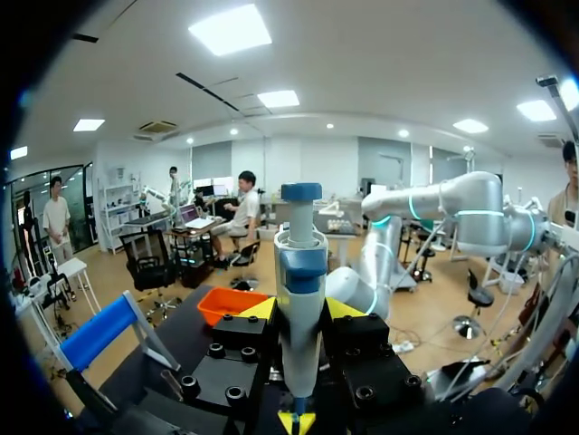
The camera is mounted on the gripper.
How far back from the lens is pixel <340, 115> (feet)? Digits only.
11
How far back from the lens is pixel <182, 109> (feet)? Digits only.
8
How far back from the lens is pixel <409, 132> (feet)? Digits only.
12
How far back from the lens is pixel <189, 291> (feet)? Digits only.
7
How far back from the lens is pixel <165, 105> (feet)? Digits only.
7
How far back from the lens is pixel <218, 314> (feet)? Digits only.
2
